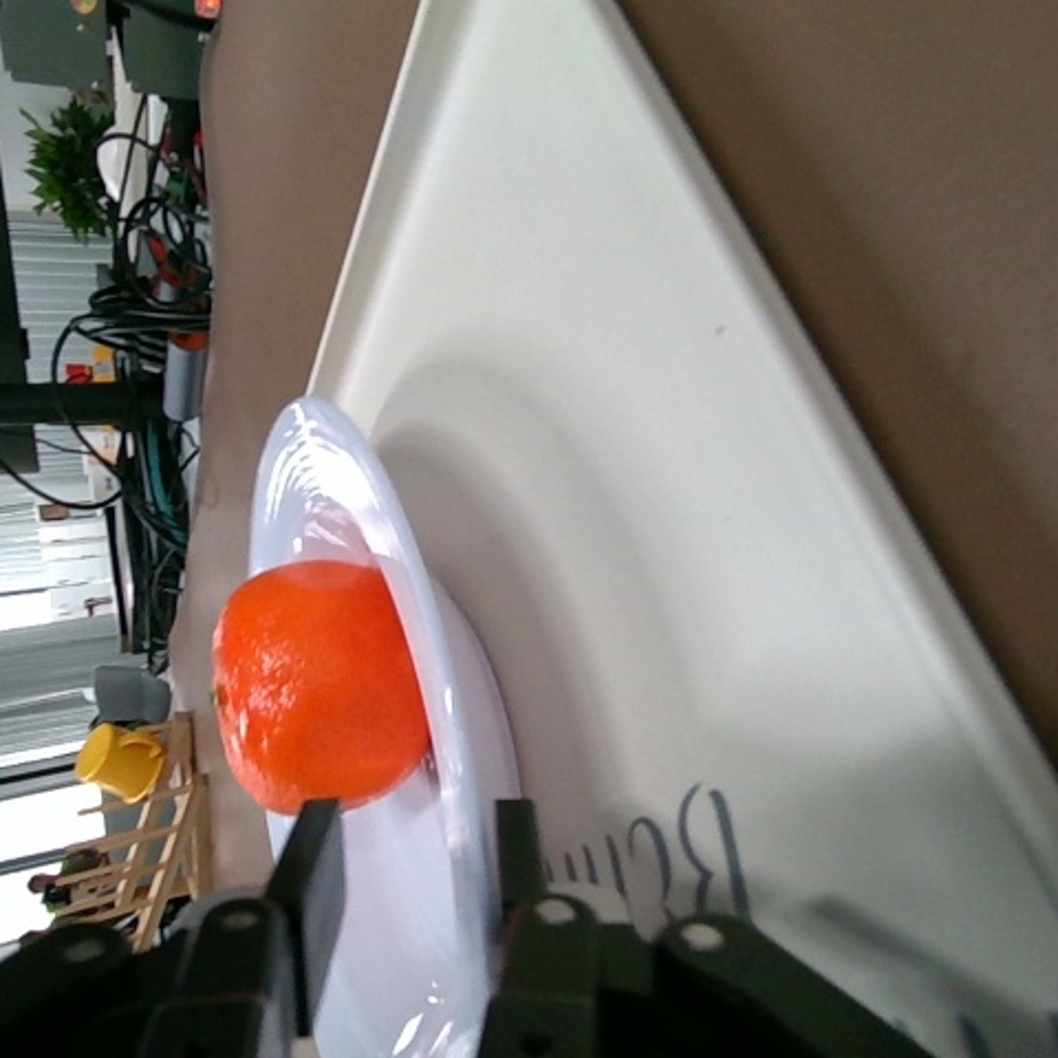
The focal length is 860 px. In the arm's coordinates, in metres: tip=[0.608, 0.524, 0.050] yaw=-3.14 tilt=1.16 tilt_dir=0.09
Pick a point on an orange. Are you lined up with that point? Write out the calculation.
Orange: at (318, 686)
Where the gripper would land if it went straight down: (602, 796)
Offset right in the image: about -0.066 m
Offset up in the image: about 0.009 m
Image right, in the arm's axes = (cos(yaw), sin(yaw)) = (cos(-3.14), sin(-3.14)) = (-1.000, -0.002)
Image up, in the arm's axes = (-sin(yaw), cos(yaw)) = (0.002, -1.000)
Move = offset right * image right + offset up * image up = -0.066 * (-1.000, -0.002) + 0.009 * (0.002, -1.000) = (0.066, -0.009) m
New position = tip + move = (0.608, 0.524) + (0.066, -0.009) = (0.674, 0.515) m
Length of the move = sqrt(0.066^2 + (-0.009)^2) = 0.067 m
Lined up (within 0.02 m)? 0.067 >= 0.02, so no
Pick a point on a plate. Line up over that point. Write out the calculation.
Plate: at (358, 477)
Where the gripper would land if it went straight down: (602, 796)
Offset right in the image: about -0.049 m
Offset up in the image: about 0.065 m
Image right, in the arm's axes = (cos(yaw), sin(yaw)) = (cos(-3.14), sin(-3.14)) = (-1.000, -0.002)
Image up, in the arm's axes = (-sin(yaw), cos(yaw)) = (0.002, -1.000)
Move = offset right * image right + offset up * image up = -0.049 * (-1.000, -0.002) + 0.065 * (0.002, -1.000) = (0.049, -0.065) m
New position = tip + move = (0.608, 0.524) + (0.049, -0.065) = (0.657, 0.459) m
Length of the move = sqrt(0.049^2 + (-0.065)^2) = 0.081 m
Lined up before the move (within 0.02 m)? 0.081 >= 0.02, so no
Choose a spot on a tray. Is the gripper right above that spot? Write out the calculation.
Tray: at (644, 552)
Where the gripper would land if it went straight down: (602, 796)
Offset right in the image: about 0.012 m
Offset up in the image: about 0.056 m
Image right, in the arm's axes = (cos(yaw), sin(yaw)) = (cos(-3.14), sin(-3.14)) = (-1.000, -0.002)
Image up, in the arm's axes = (-sin(yaw), cos(yaw)) = (0.002, -1.000)
Move = offset right * image right + offset up * image up = 0.012 * (-1.000, -0.002) + 0.056 * (0.002, -1.000) = (-0.012, -0.056) m
New position = tip + move = (0.608, 0.524) + (-0.012, -0.056) = (0.596, 0.468) m
Length of the move = sqrt((-0.012)^2 + (-0.056)^2) = 0.057 m
Lined up (within 0.02 m)? 0.057 >= 0.02, so no
